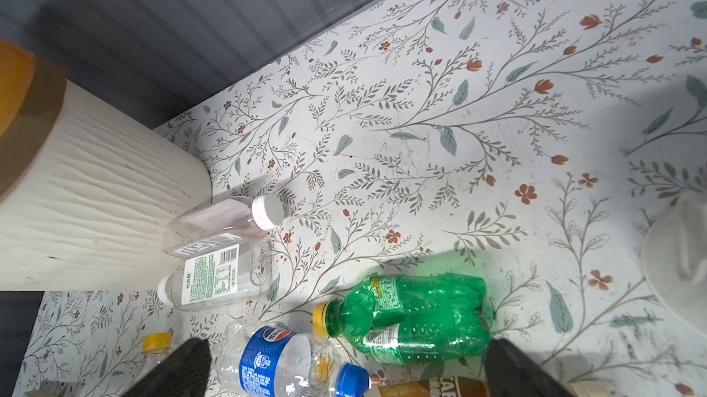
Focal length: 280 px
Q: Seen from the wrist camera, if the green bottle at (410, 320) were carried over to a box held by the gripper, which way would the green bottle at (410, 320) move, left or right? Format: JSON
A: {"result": "left"}
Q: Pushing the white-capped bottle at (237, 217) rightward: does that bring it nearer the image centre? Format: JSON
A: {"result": "yes"}
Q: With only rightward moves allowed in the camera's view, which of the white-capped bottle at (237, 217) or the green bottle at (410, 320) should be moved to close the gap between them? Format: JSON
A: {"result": "the white-capped bottle"}
